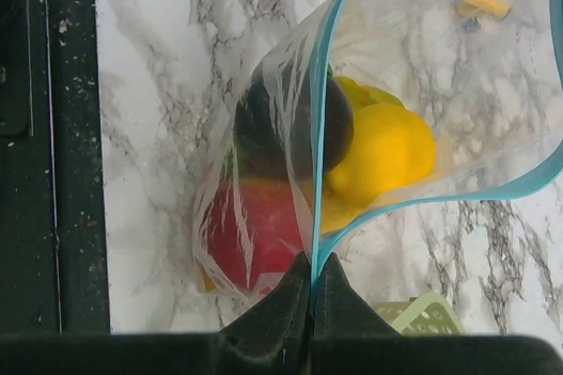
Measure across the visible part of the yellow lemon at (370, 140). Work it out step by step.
Actual size ≈ 5.3 cm
Edges: (356, 111), (394, 188)
Size in the image = √((394 - 356)² + (188 - 111)²) = 86 px
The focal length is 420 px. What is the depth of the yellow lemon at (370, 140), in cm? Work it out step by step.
Distance from the camera = focal length × actual size / size in the image = 420 × 5.3 / 86 = 25.9 cm
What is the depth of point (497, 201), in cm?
48.8
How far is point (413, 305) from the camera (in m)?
0.32
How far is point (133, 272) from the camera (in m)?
0.31
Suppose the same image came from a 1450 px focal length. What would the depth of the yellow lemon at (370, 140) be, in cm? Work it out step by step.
Distance from the camera = focal length × actual size / size in the image = 1450 × 5.3 / 86 = 89.4 cm
